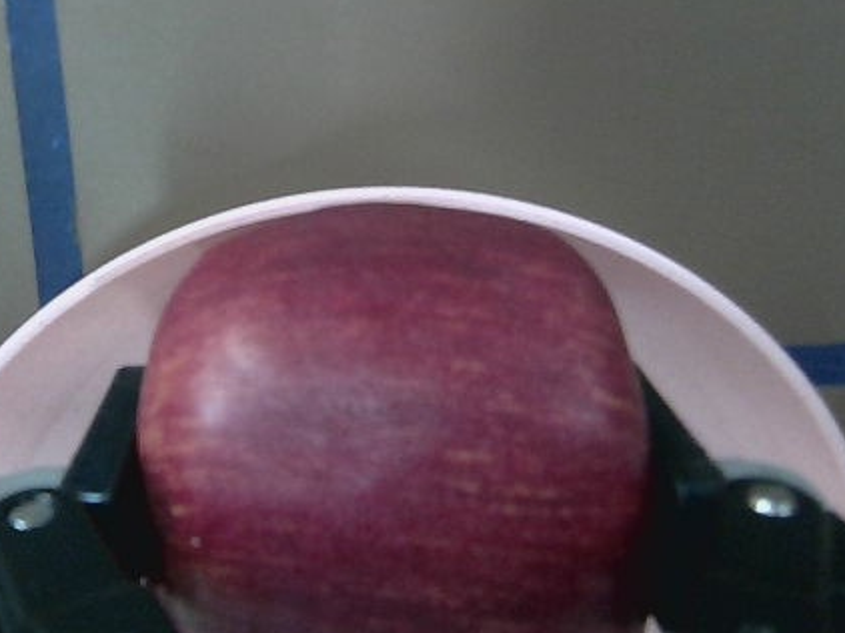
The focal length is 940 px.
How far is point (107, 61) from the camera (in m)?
0.188
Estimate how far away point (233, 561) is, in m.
0.118
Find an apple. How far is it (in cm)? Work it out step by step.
Position in the image: (395, 443)
Edges: (139, 434), (647, 434)
Size in the image = 647 - 139 = 508 px
Real size ≈ 6.7 cm
Distance from the camera = focal length × real size / size in the image = 940 × 6.7 / 508 = 12.4 cm
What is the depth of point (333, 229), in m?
0.141
